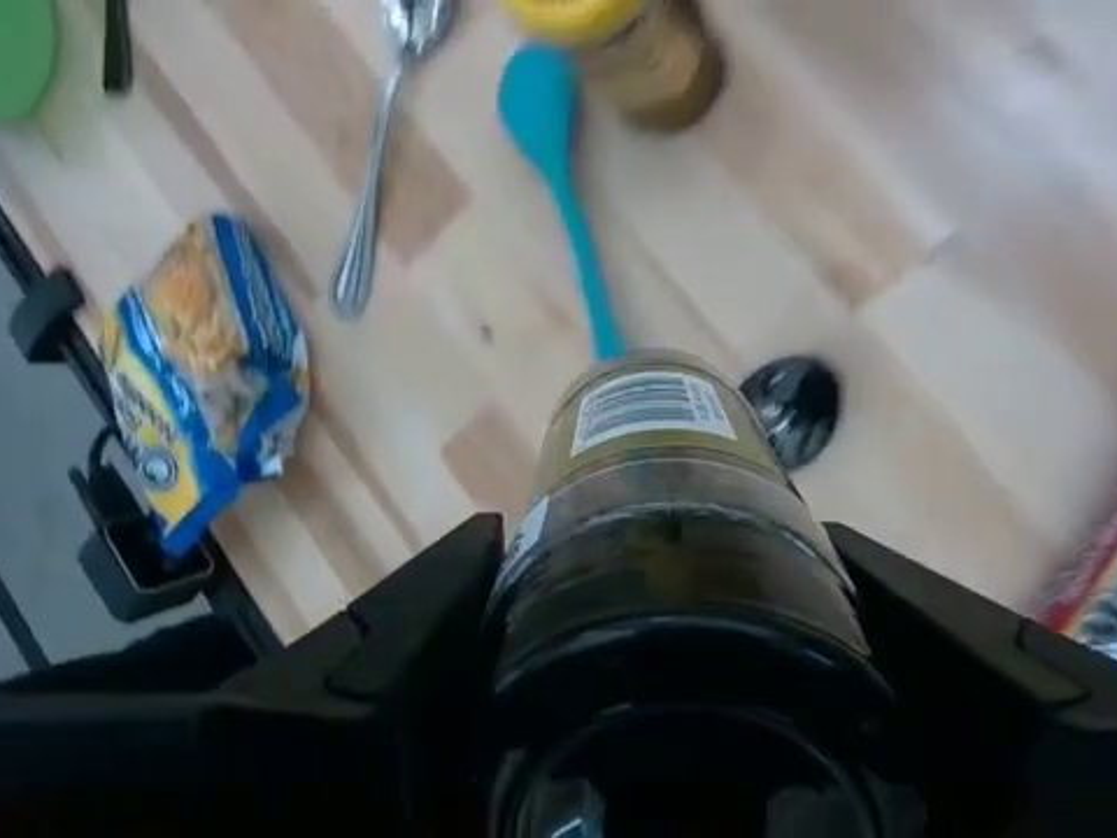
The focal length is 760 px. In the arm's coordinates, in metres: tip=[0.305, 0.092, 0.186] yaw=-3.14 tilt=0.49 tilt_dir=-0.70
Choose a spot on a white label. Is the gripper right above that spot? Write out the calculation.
White label: at (650, 410)
Going straight down, the gripper lands at: (663, 552)
Error right in the image ≈ -0.002 m
Error up in the image ≈ 0.020 m
Image right, in the arm's axes = (cos(yaw), sin(yaw)) = (cos(-3.14), sin(-3.14)) = (-1.000, -0.002)
Image up, in the arm's axes = (-sin(yaw), cos(yaw)) = (0.002, -1.000)
Move = error right × image right + error up × image up = -0.002 × (-1.000, -0.002) + 0.020 × (0.002, -1.000) = (0.002, -0.020) m
Target = tip + move = (0.305, 0.092) + (0.002, -0.020) = (0.307, 0.072) m
Length of the move = √(0.002² + (-0.020)²) = 0.02010 m
Lined up (within 0.02 m)? 0.02010 ≥ 0.02, so no
